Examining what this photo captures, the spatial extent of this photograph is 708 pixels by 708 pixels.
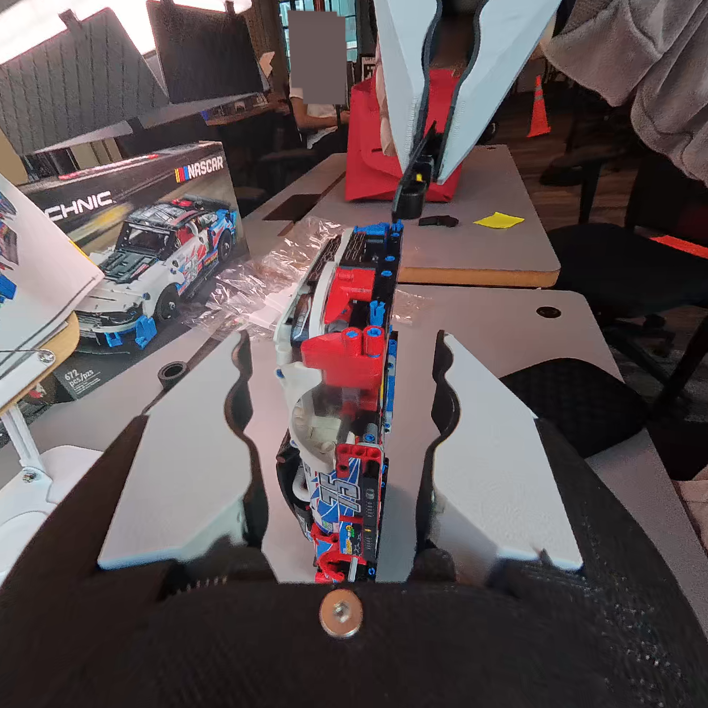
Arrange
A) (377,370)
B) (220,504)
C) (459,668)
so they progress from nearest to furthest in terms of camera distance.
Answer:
1. (459,668)
2. (220,504)
3. (377,370)

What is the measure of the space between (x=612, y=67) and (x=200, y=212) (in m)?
0.55

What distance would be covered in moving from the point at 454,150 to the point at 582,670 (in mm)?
145

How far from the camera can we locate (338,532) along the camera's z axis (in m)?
0.22

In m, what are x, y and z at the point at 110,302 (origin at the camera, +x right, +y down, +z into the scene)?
(-0.349, -0.074, 0.507)

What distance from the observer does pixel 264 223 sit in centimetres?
97.1

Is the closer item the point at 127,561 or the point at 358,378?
the point at 127,561

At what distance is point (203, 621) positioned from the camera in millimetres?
47

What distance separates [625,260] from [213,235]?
123.7cm

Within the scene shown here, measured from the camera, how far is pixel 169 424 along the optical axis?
0.281ft

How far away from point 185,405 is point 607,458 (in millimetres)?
430

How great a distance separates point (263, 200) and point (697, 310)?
2027mm

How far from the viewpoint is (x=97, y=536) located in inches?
2.39

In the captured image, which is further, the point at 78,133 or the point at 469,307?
the point at 469,307

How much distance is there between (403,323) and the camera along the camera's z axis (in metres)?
0.60

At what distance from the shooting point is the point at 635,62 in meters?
0.23

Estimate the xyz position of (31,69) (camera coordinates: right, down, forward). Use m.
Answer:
(-0.309, -0.272, 0.345)

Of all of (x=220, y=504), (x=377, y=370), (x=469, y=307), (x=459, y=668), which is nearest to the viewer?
(x=459, y=668)

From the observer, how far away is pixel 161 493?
69mm

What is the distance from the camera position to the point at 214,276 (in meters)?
0.65

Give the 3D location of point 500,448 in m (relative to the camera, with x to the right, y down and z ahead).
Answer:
(0.033, 0.021, 0.082)

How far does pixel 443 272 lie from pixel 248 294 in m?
0.36
